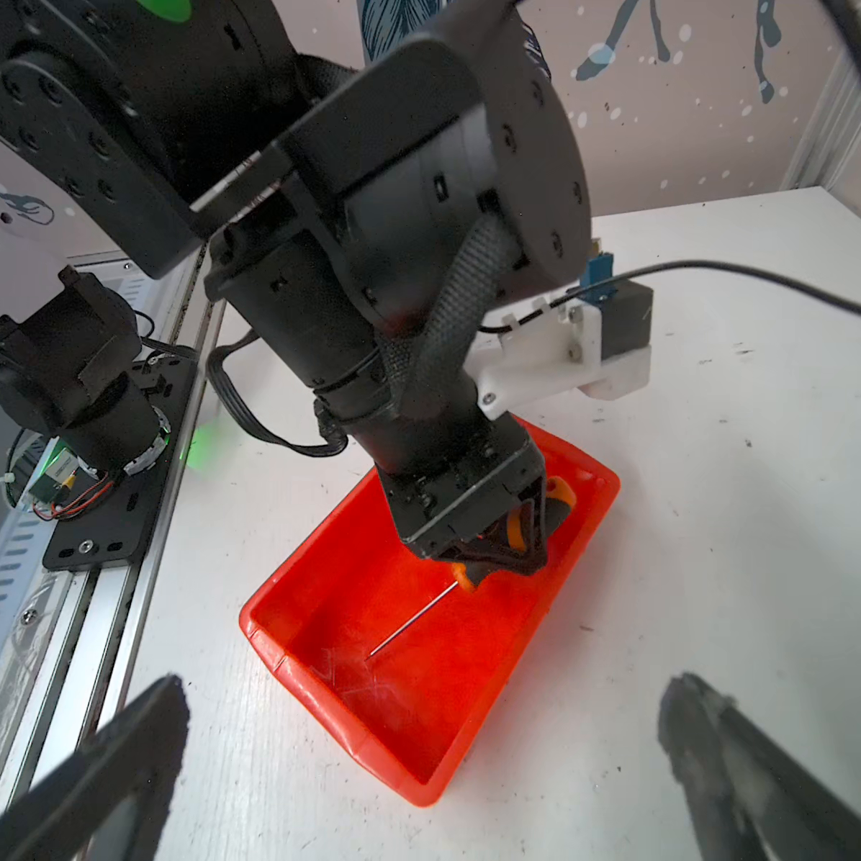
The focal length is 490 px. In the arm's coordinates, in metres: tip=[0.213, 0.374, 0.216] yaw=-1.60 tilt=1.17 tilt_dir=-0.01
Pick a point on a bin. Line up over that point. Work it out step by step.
Bin: at (413, 715)
Where the gripper would land: (437, 786)
Gap right in the image ≈ -0.013 m
Gap up in the image ≈ 0.037 m
Image right, in the arm's axes = (cos(yaw), sin(yaw)) = (cos(-1.60), sin(-1.60)) = (-0.029, -1.000)
Image up, in the arm's axes = (-sin(yaw), cos(yaw)) = (1.000, -0.029)
Move = gap right * image right + gap up * image up = -0.013 * (-0.029, -1.000) + 0.037 * (1.000, -0.029) = (0.037, 0.012) m
Target = tip + move = (0.213, 0.374) + (0.037, 0.012) = (0.250, 0.386) m
Length of the move = sqrt(0.037^2 + 0.012^2) = 0.039 m
Already lined up (within 0.02 m)? 0.039 >= 0.02, so no
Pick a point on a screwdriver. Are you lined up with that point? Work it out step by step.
Screwdriver: at (413, 622)
Where the gripper would land: (437, 786)
Gap right in the image ≈ -0.013 m
Gap up in the image ≈ 0.085 m
Image right, in the arm's axes = (cos(yaw), sin(yaw)) = (cos(-1.60), sin(-1.60)) = (-0.029, -1.000)
Image up, in the arm's axes = (-sin(yaw), cos(yaw)) = (1.000, -0.029)
Move = gap right * image right + gap up * image up = -0.013 * (-0.029, -1.000) + 0.085 * (1.000, -0.029) = (0.085, 0.011) m
Target = tip + move = (0.213, 0.374) + (0.085, 0.011) = (0.298, 0.385) m
Length of the move = sqrt(0.085^2 + 0.011^2) = 0.086 m
Lined up (within 0.02 m)? 0.086 >= 0.02, so no
